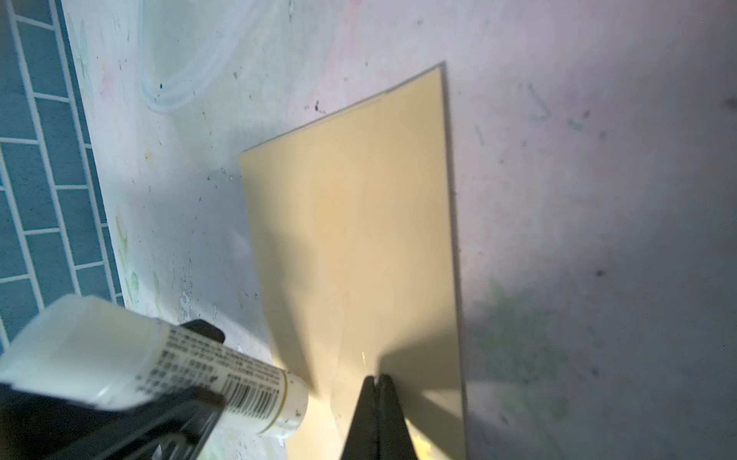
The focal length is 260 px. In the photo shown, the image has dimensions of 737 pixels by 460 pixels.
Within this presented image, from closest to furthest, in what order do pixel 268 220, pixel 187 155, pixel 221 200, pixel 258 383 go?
1. pixel 258 383
2. pixel 268 220
3. pixel 221 200
4. pixel 187 155

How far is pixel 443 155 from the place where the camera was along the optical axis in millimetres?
70

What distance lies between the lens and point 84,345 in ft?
0.215

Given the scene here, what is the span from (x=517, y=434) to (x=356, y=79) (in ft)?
0.358

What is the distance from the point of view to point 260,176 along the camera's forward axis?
0.413ft

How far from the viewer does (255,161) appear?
0.416 ft

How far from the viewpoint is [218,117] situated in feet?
0.468

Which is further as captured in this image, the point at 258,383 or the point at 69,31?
the point at 69,31

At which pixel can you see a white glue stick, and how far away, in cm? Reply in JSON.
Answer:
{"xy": [191, 370], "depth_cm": 8.3}

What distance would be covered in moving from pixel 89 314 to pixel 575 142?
0.124 metres

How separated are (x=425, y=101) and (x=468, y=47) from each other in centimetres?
1.4

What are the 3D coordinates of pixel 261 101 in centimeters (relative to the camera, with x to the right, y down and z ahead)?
(-5.1, -5.9, 11.7)

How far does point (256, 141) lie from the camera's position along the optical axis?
0.124 metres

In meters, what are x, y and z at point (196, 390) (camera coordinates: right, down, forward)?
(-0.056, 0.043, 0.081)

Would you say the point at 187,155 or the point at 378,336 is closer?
the point at 378,336

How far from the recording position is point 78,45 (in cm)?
32.1

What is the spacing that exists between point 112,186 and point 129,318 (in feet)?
1.309

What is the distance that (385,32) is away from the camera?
2.96 inches
